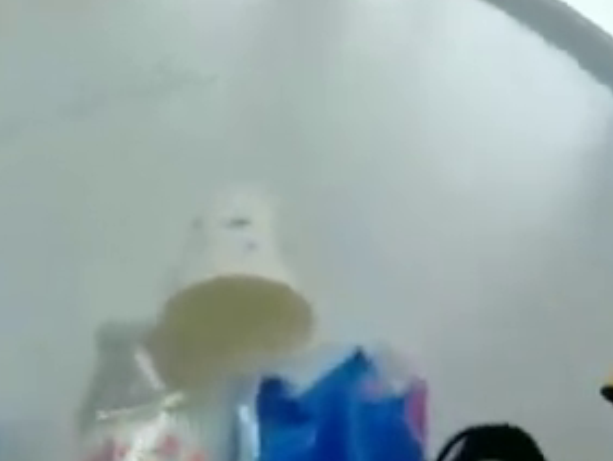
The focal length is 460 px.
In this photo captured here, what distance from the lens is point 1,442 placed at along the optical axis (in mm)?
164

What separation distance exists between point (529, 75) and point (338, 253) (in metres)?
0.855

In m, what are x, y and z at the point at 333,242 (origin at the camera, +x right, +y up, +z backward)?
(0.019, -0.008, -0.324)

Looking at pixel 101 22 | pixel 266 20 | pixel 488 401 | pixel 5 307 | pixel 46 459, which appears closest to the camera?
pixel 46 459

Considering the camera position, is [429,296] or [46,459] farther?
[429,296]

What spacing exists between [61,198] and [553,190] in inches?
20.97

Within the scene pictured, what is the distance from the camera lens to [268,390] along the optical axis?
21.5 cm

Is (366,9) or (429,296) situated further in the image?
(366,9)

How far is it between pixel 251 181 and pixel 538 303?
25.6 centimetres

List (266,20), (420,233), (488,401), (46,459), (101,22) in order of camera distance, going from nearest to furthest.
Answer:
(46,459) → (488,401) → (420,233) → (101,22) → (266,20)

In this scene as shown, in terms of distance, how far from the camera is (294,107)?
448 mm

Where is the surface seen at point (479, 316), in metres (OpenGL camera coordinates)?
(0.130, -0.056, -0.320)

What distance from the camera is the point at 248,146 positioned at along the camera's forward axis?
0.378 m

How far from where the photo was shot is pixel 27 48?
1.430 feet

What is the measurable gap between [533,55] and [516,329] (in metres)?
1.101

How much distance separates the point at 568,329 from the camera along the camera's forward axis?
1.145 ft

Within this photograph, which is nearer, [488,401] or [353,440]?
[353,440]

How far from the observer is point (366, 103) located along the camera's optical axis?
19.75 inches

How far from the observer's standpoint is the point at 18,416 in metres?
0.176

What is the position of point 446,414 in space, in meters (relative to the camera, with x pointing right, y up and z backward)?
(0.089, -0.103, -0.254)

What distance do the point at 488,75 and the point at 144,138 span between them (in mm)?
656

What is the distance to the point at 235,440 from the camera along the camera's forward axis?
20.2 cm

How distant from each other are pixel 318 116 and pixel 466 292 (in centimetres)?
21.8
